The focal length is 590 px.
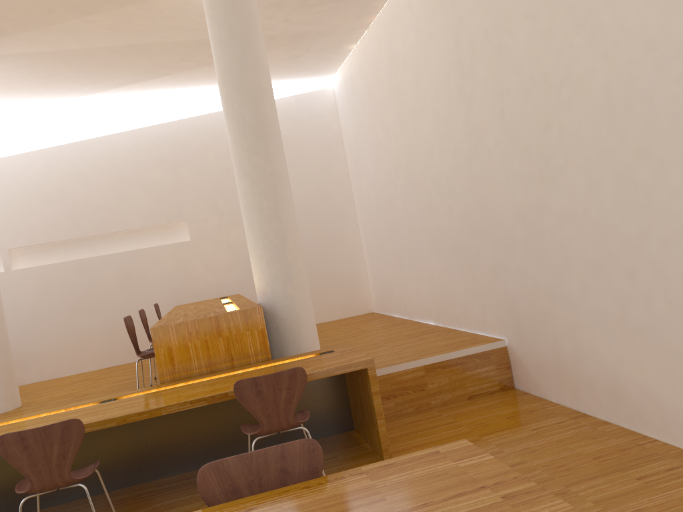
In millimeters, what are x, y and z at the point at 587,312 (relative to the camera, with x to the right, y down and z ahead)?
(1442, 331, 3471)

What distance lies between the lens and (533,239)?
3897mm

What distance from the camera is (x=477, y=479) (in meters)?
1.54

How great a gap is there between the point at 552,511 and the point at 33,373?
7215mm

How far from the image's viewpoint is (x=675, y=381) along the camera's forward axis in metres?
2.89

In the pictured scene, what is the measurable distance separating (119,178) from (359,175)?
3.03 metres

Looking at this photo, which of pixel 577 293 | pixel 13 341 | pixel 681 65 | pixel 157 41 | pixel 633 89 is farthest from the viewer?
pixel 13 341

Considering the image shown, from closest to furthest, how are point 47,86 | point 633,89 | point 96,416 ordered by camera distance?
point 633,89
point 96,416
point 47,86

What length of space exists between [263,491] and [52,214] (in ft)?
21.2

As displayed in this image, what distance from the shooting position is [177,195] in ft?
24.8

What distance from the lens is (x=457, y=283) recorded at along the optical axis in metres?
5.22

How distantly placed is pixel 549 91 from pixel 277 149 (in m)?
2.11

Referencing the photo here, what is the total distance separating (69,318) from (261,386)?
507cm

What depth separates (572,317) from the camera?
11.9 feet

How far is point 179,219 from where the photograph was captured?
24.8ft

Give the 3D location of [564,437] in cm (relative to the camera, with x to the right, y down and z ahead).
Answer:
(126, 102, 334)

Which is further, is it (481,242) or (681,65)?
(481,242)

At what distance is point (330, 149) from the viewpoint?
316 inches

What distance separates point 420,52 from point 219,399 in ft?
11.2

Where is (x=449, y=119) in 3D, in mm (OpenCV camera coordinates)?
(875, -1107, 4776)

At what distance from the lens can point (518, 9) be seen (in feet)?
11.8

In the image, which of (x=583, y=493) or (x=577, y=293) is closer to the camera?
(x=583, y=493)

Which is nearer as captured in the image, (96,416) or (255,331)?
(96,416)
